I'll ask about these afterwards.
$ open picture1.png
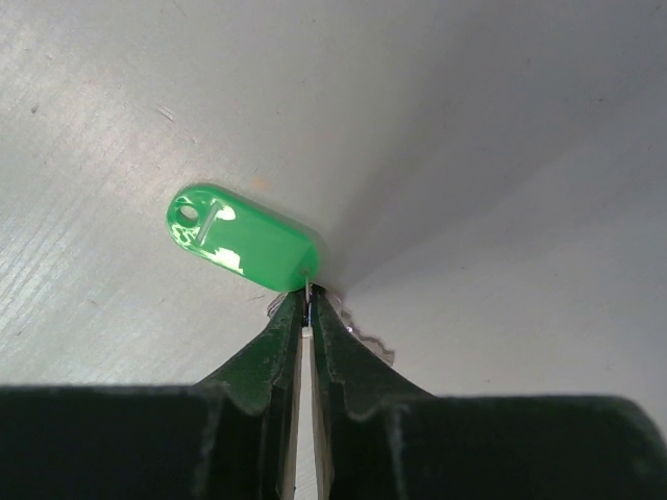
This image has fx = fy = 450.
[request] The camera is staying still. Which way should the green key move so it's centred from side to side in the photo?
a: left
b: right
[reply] b
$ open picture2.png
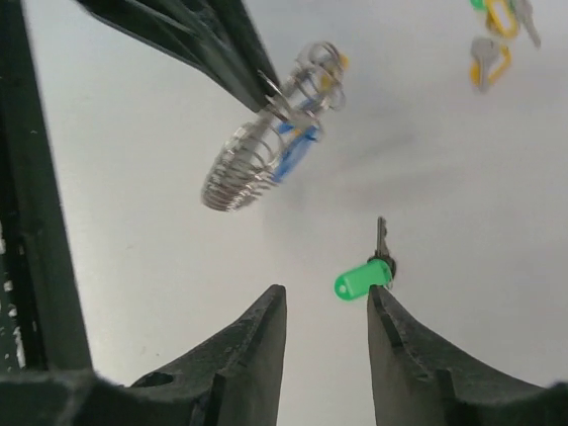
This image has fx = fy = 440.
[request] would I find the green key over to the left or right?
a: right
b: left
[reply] a
